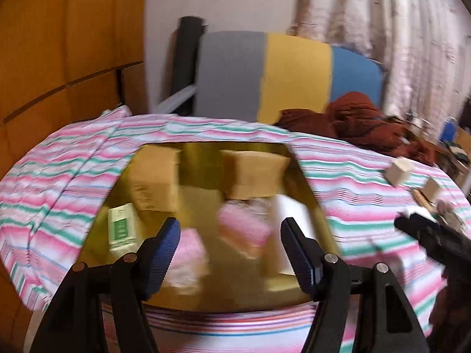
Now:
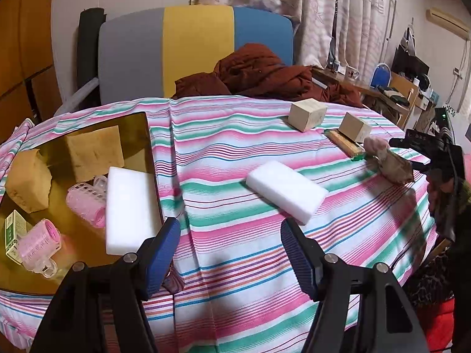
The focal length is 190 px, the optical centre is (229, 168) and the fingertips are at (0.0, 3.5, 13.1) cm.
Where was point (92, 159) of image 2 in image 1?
[257, 181]
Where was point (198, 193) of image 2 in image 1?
[337, 229]
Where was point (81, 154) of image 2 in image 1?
[249, 174]
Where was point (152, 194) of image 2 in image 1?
[312, 225]
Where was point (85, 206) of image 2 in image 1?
[253, 226]
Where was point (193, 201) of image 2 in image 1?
[336, 235]
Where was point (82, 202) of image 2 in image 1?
[249, 222]
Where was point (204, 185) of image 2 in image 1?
[339, 223]
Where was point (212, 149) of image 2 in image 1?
[339, 192]
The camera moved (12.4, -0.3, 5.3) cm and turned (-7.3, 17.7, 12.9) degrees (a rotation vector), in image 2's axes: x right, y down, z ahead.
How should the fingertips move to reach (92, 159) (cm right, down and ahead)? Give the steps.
In image 1: (257, 181)
Lens distortion: too large to triangulate
Depth ≈ 18.2 cm
Right of the camera ≈ -16.2 cm
Down from the camera ≈ -1.1 cm
Offset = (right, down, depth) - fingertips = (-16.2, -1.1, 18.2) - (0.0, 3.5, 13.1) = (-16.2, -4.6, 5.1) cm
Between the fingers? no
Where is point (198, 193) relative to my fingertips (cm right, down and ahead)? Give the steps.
In image 1: (337, 229)
Lens distortion: too large to triangulate
Depth ≈ 22.2 cm
Right of the camera = (x - centre x) · depth / focal length = (198 - 229) · 22.2 / 190 = -3.6 cm
Down from the camera = (y - centre y) · depth / focal length = (193 - 168) · 22.2 / 190 = 2.9 cm
Offset = (right, down, depth) - fingertips = (-3.6, 2.9, 22.2) - (0.0, 3.5, 13.1) = (-3.6, -0.6, 9.1) cm
Between the fingers? no
